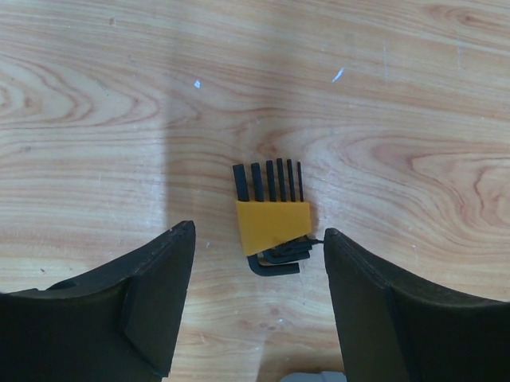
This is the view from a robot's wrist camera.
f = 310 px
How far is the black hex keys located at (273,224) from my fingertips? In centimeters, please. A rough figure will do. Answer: 1
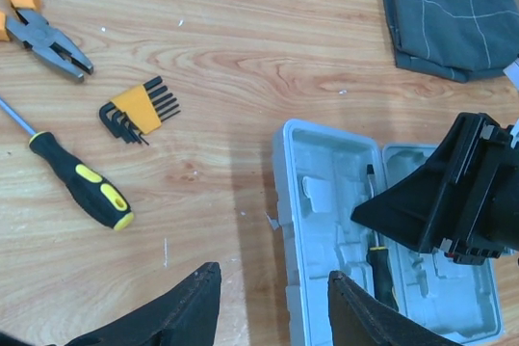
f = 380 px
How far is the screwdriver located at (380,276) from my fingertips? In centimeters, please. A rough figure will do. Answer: 20
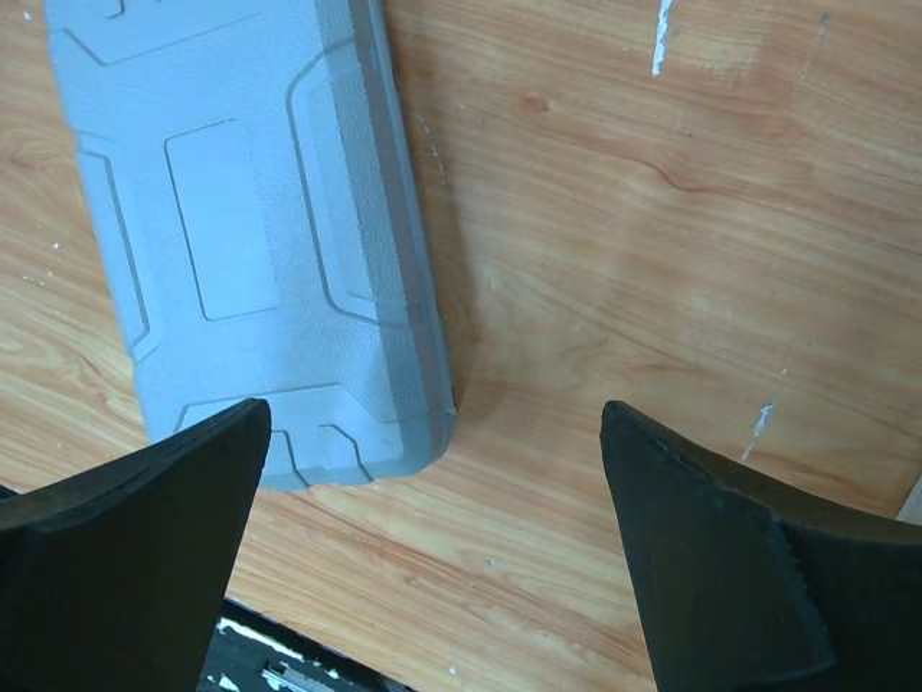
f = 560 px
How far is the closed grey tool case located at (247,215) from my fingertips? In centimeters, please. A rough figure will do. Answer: 10
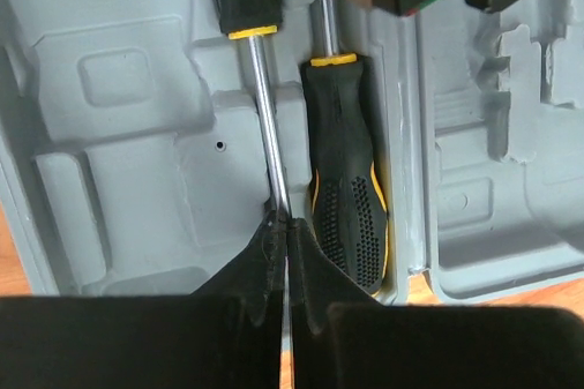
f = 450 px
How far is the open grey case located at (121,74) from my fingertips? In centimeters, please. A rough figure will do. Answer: 7
